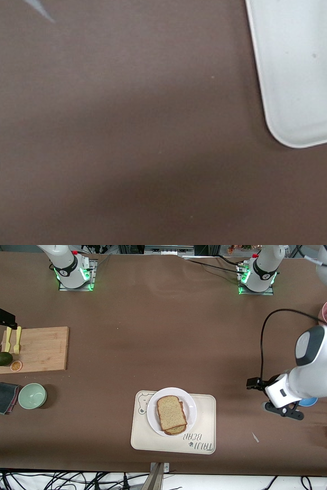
Report the depth value at pixel (67, 217). A rough figure will do. 0.40m
Estimate how far pixel (186, 169) lies from pixel (270, 241) in the physical scene. A rough figure will do. 0.11m
Checking: how far is pixel (4, 94) from my camera right now? A rough figure will do. 0.39m
How far away does pixel (270, 241) sit from the point where this was shot? A rough figure will do. 0.42m
If I'm looking through this camera, how far away is pixel (196, 121)? A rough figure will do. 0.40m
Tell me how far it is between pixel (4, 94) and pixel (67, 217). A rough figure will do. 0.12m
Check whether the distance from the camera to pixel (313, 139) is below 0.2m. Reply YES or NO. NO
